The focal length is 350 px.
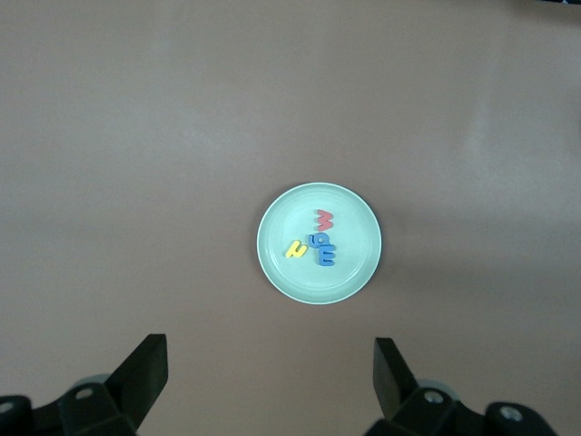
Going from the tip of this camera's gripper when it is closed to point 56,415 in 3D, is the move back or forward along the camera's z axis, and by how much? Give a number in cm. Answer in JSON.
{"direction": "back", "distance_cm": 6.4}

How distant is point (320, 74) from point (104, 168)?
38.8 centimetres

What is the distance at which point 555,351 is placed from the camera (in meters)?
0.608

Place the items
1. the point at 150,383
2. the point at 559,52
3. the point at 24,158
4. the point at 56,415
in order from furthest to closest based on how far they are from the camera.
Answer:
the point at 24,158, the point at 559,52, the point at 150,383, the point at 56,415

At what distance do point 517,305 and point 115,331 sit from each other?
70.4cm

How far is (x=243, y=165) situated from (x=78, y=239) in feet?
1.031

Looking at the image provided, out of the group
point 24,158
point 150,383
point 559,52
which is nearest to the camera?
point 150,383

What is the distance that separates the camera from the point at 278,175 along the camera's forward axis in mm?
580

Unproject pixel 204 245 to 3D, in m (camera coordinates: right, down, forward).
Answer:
(-0.151, 0.041, 0.598)

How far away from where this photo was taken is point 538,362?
2.005 ft

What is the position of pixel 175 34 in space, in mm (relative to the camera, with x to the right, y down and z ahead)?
(-187, -297, 556)

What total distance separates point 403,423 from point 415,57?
58.0 centimetres

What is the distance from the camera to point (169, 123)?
22.56 inches

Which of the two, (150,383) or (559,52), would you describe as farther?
(559,52)

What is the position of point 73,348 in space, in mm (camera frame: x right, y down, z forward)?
(-395, 228, 628)

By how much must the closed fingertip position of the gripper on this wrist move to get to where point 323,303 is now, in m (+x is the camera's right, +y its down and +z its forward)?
(0.060, 0.072, 0.411)

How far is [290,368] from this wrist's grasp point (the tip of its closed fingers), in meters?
0.500

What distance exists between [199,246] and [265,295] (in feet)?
0.462

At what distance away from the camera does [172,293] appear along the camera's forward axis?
2.003 ft

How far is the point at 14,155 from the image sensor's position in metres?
0.586

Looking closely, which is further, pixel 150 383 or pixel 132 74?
pixel 132 74

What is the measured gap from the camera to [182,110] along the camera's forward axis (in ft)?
1.870

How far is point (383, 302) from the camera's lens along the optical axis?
1.979ft

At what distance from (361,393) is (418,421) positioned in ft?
1.960

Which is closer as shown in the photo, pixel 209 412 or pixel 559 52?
pixel 559 52

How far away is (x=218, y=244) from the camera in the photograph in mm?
597

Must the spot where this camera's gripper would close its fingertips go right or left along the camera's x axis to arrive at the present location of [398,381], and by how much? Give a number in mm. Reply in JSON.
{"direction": "right", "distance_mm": 45}
